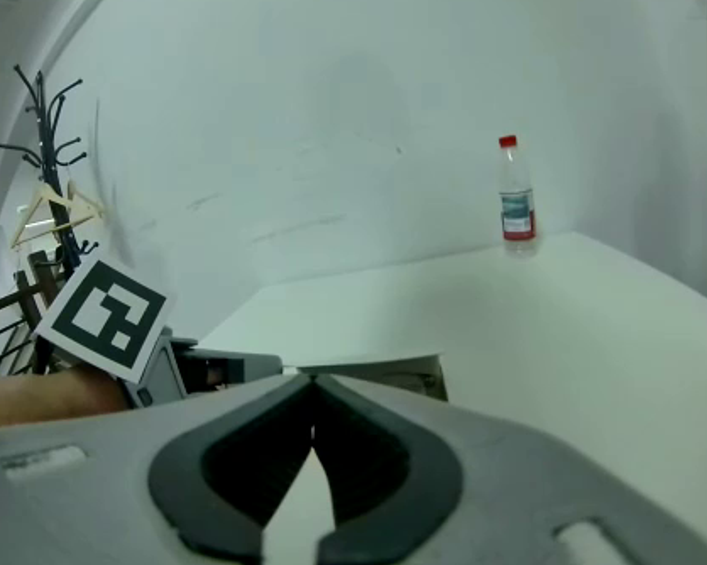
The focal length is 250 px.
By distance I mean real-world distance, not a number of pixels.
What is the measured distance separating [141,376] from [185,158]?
2.509 ft

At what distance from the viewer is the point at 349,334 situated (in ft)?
1.338

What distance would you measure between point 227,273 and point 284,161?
39.2 centimetres

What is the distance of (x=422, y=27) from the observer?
1.322 feet

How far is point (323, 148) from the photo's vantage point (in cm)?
54.8

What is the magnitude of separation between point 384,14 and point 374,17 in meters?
0.025

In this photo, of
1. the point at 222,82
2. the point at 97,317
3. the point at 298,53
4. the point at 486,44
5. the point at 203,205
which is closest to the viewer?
the point at 97,317

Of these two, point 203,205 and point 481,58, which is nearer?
point 481,58

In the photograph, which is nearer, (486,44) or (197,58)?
(486,44)

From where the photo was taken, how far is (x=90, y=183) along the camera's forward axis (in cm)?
72.6

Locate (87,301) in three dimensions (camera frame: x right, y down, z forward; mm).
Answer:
(-148, 17, 100)

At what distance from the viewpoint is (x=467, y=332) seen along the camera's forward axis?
0.340m

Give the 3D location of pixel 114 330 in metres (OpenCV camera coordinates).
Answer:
(-0.133, 0.033, 0.108)

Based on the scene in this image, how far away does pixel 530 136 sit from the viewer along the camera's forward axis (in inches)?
18.20

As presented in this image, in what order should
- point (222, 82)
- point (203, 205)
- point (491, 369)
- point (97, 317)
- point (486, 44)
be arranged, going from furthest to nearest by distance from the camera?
point (203, 205)
point (222, 82)
point (486, 44)
point (491, 369)
point (97, 317)

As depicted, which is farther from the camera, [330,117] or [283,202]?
[283,202]

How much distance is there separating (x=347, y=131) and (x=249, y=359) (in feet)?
1.746

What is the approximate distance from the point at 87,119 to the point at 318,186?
116.3 centimetres

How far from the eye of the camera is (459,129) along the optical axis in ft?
1.596

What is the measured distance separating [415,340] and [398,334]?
3.1 cm

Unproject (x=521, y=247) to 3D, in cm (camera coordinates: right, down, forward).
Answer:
(33.0, -5.8, 46.2)

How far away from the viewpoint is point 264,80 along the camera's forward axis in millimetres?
496

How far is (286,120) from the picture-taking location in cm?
53.3
